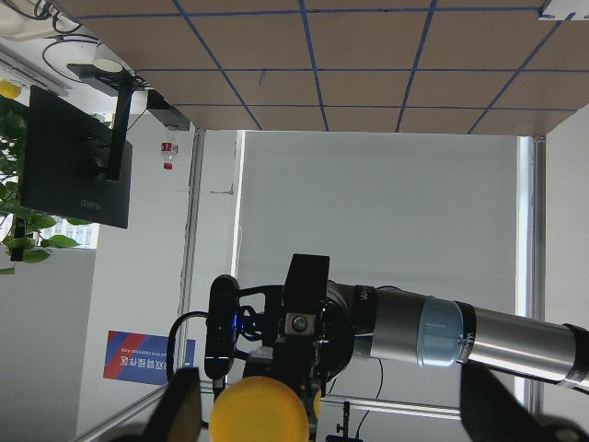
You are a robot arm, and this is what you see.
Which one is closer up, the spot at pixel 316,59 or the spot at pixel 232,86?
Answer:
Of the two, the spot at pixel 316,59 and the spot at pixel 232,86, the one nearest the camera is the spot at pixel 316,59.
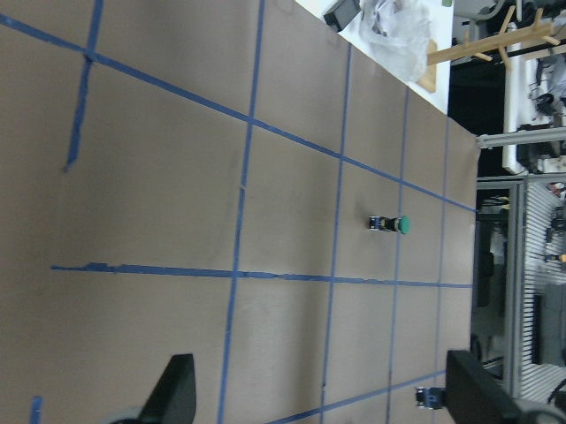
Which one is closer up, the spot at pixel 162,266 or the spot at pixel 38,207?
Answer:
Of the two, the spot at pixel 162,266 and the spot at pixel 38,207, the one nearest the camera is the spot at pixel 38,207.
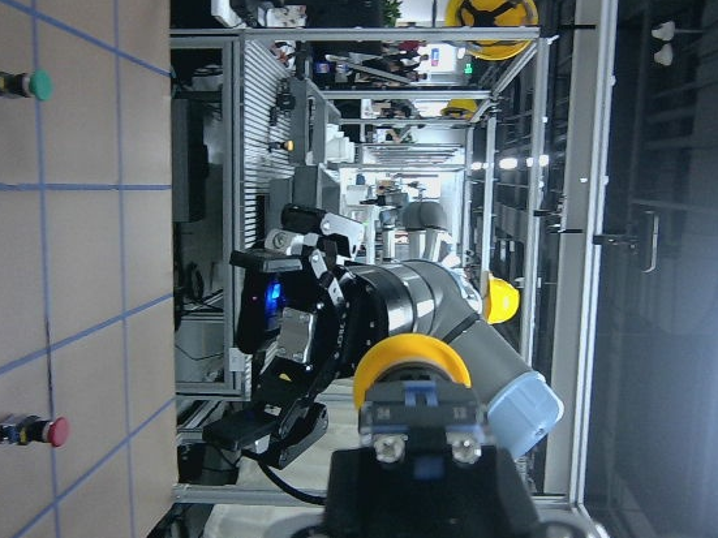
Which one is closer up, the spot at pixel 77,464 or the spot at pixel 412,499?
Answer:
Of the two, the spot at pixel 77,464 and the spot at pixel 412,499, the one nearest the camera is the spot at pixel 412,499.
